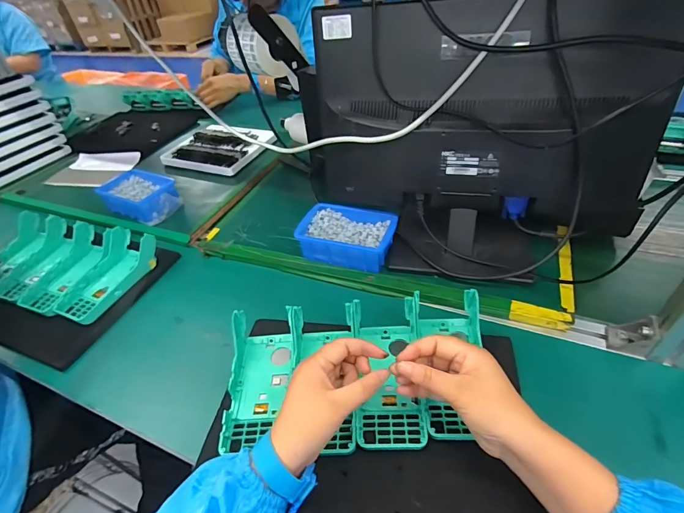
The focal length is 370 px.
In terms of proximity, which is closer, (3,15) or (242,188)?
(242,188)

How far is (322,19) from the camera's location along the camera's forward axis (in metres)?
0.483

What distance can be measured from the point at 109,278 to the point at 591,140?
75.5cm

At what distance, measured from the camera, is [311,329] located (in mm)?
496

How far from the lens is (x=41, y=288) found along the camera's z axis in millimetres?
623

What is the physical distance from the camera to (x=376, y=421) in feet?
1.350

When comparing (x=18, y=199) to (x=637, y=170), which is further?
(x=18, y=199)

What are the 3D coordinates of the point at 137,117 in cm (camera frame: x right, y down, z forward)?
(-64.5, -43.8, 116.7)

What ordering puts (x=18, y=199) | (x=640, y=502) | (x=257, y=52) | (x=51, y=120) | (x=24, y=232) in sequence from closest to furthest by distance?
(x=640, y=502) < (x=257, y=52) < (x=24, y=232) < (x=18, y=199) < (x=51, y=120)

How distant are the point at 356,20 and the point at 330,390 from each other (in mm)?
447

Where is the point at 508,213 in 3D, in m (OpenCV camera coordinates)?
(0.244, -0.063, 0.543)

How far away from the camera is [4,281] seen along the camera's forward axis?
25.33 inches

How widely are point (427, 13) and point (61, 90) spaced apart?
248.4 cm

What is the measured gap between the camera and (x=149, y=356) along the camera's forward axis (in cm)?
55.7

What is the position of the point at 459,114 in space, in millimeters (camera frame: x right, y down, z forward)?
(153, -185, 481)

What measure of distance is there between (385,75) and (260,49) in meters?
0.238

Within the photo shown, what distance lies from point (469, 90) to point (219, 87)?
94.3 cm

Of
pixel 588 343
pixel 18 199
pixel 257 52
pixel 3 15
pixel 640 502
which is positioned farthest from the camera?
pixel 3 15

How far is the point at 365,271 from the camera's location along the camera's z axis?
1.865ft

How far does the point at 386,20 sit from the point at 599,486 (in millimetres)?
520

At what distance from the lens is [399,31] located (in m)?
0.468

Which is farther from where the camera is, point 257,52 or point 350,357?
point 257,52

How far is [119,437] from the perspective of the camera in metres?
0.710
